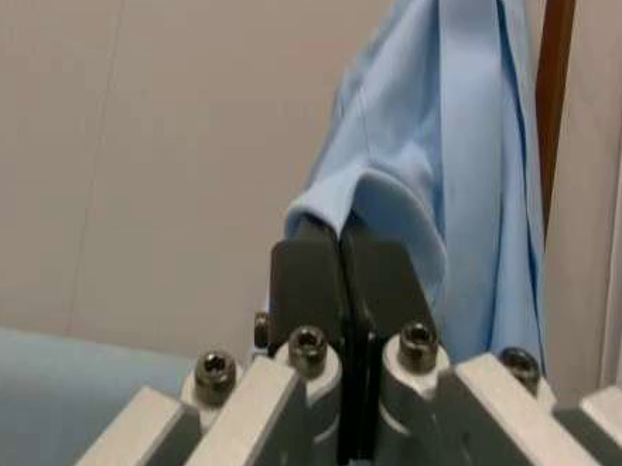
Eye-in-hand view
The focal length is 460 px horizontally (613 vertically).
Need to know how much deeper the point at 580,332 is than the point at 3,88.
458mm
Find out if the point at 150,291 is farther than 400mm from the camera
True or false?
True
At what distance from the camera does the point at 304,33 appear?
762mm
